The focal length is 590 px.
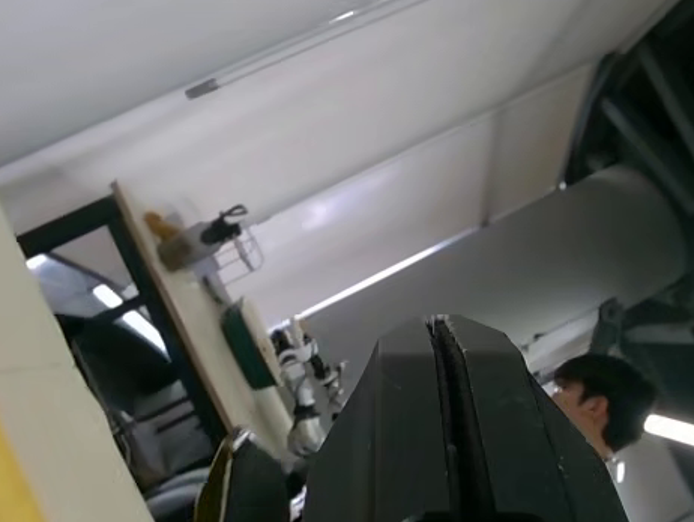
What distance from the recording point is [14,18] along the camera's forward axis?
2.935 ft

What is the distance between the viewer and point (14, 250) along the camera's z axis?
2.160 ft

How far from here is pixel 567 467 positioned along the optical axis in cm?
6.2

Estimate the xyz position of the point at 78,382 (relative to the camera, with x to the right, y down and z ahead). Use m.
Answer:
(-0.299, 0.136, 0.657)

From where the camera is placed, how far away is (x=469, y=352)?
7.7 cm

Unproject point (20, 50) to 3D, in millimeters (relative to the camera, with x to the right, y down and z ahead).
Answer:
(-518, -333, 959)

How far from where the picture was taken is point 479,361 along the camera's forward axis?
0.07 metres

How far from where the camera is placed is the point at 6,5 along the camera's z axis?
866mm

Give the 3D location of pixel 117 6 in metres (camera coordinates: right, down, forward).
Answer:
(-0.370, -0.410, 0.977)

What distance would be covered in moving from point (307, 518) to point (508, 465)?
0.073 ft

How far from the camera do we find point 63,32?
96.7 cm

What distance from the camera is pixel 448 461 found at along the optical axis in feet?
0.21

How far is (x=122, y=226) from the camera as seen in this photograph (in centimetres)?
131.4
